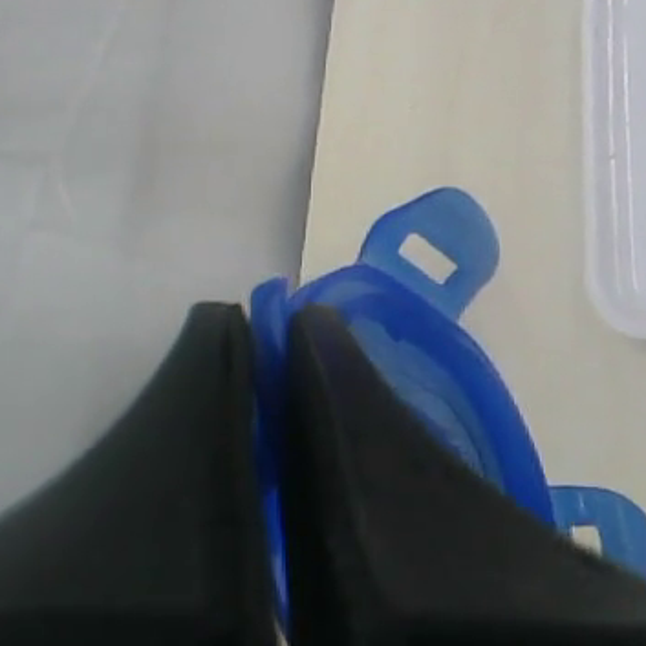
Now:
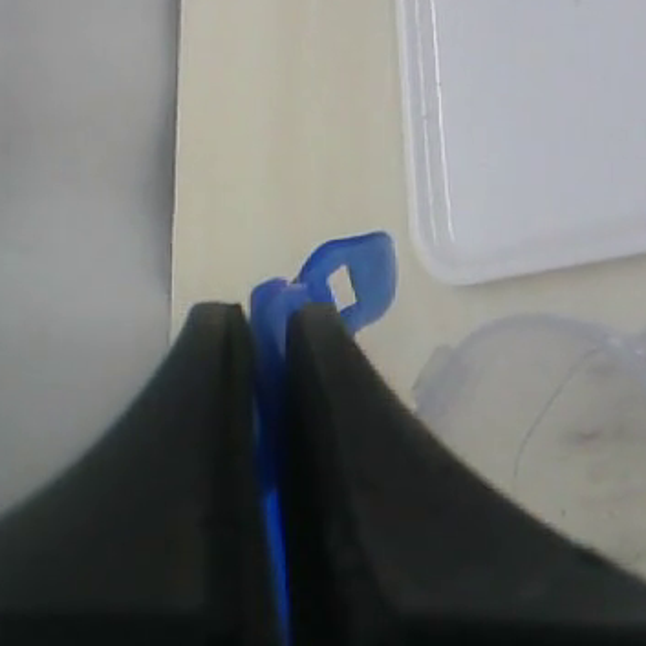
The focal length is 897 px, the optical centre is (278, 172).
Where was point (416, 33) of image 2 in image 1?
[603, 69]
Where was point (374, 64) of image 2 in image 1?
[549, 101]
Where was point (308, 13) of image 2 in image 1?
[474, 48]
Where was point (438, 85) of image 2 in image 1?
[626, 123]
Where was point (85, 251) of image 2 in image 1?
[213, 274]
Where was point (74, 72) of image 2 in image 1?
[220, 93]
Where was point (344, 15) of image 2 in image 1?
[517, 50]
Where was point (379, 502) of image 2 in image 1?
on the gripper
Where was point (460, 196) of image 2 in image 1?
out of view
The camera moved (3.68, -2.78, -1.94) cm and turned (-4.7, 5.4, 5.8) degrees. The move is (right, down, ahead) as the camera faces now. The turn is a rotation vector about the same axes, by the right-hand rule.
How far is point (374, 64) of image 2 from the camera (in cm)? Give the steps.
Match in image 1: (549, 101)
Lens distortion: small
With the camera's turn undone = (549, 101) rotated by (4.7, -5.4, -5.8) degrees = (449, 6)
Parallax in x = 449 - 374 = 75 px
Pixels from centre = 449 - 278 = 171 px
Depth = (focal length × move right - pixels from centre × move ahead) / parallax = (897 × 3.68 - 171 × (-1.94)) / 75 = (3300.96 - (-331.74)) / 75 = 3632.7 / 75 = 48.4 cm
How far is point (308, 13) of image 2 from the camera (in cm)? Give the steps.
Match in image 1: (474, 48)
Lens distortion: small
With the camera's turn undone = (474, 48) rotated by (4.7, -5.4, -5.8) degrees = (372, -40)
Parallax in x = 372 - 308 = 64 px
Pixels from centre = 372 - 278 = 94 px
Depth = (focal length × move right - pixels from centre × move ahead) / parallax = (897 × 3.68 - 94 × (-1.94)) / 64 = (3300.96 - (-182.36)) / 64 = 3483.32 / 64 = 54.4 cm
